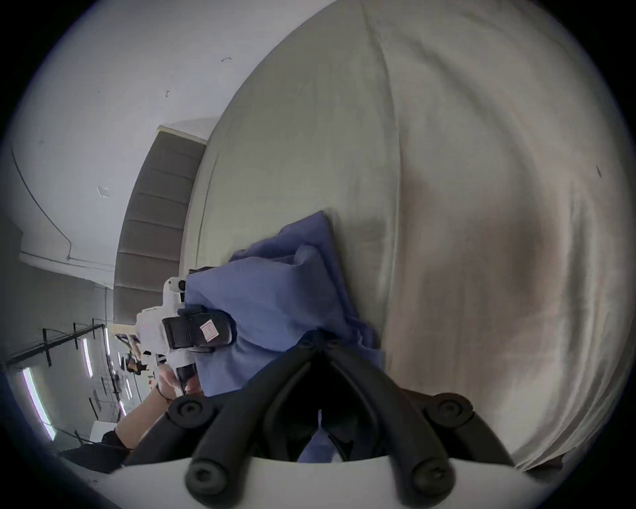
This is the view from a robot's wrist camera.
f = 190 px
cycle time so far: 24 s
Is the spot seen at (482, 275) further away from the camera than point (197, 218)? no
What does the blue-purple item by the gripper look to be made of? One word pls Fabric
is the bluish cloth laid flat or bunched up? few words bunched up and wrinkled
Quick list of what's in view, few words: bed, headboard, blue-purple cloth, grippers, person's arm, lights
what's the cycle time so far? The cycle time so far is 24 s.
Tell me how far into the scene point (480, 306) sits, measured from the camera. 0.063 m
